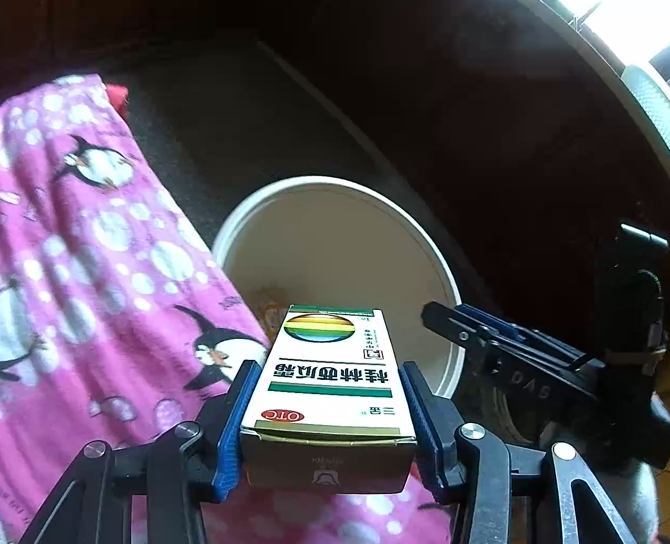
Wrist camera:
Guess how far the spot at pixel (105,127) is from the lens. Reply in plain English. About 16.0 cm.
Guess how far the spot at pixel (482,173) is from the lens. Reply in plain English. About 84.2 cm.
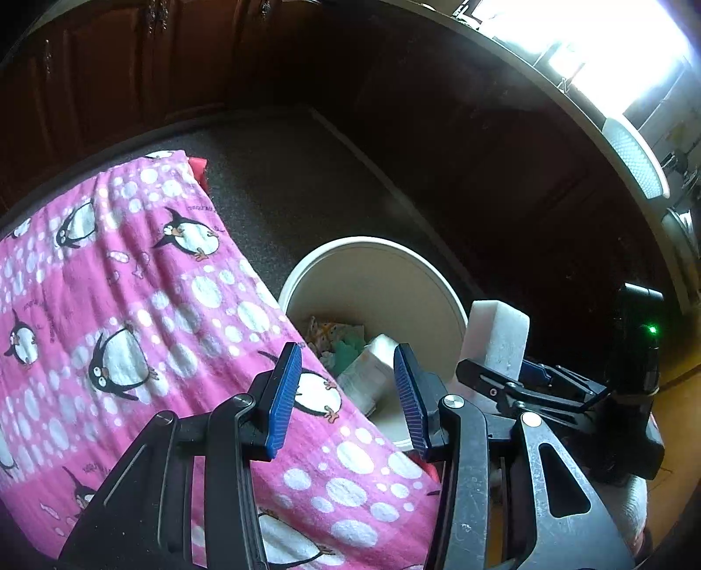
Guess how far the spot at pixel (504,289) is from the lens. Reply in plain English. About 91.0 cm.
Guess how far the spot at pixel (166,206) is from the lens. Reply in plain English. About 18.1 cm.
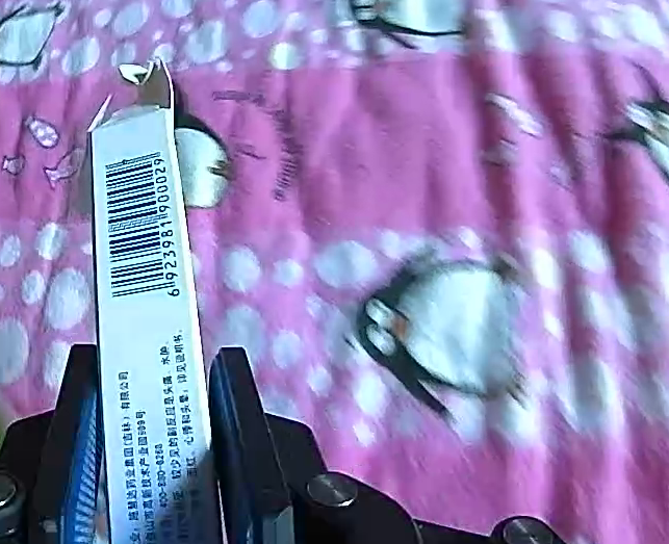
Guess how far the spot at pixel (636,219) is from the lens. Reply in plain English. About 19.5 cm.
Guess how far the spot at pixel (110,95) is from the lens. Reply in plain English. About 24.8 cm.
